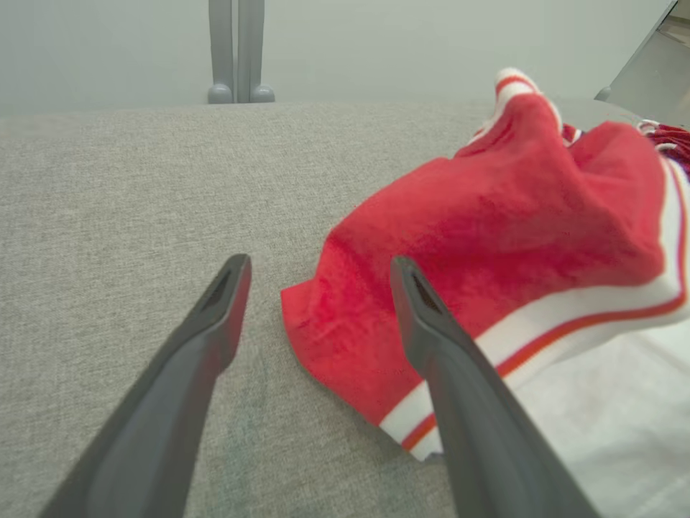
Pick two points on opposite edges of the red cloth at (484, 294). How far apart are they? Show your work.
Real size: about 12.1 cm
Edge pixels: (359, 411), (649, 142)
Size in the image = sqrt((649 - 359)^2 + (411 - 142)^2) = 396 px
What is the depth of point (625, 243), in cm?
7.3
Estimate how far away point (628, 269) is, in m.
0.077
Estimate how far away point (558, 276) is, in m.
0.090
